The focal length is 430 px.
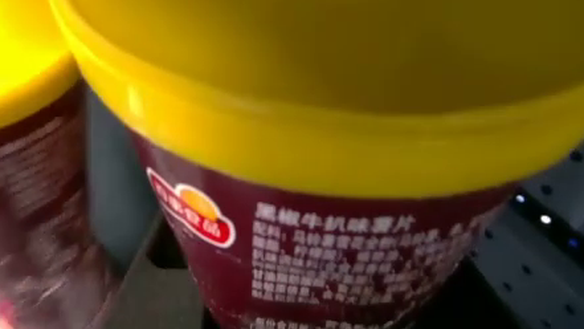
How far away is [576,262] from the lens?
24.0 centimetres

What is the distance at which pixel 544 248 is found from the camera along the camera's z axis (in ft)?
0.804

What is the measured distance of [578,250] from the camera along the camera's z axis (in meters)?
0.240

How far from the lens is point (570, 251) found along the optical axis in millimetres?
241

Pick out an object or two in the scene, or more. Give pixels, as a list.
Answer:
- held can (358, 114)

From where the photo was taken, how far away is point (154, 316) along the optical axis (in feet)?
0.248
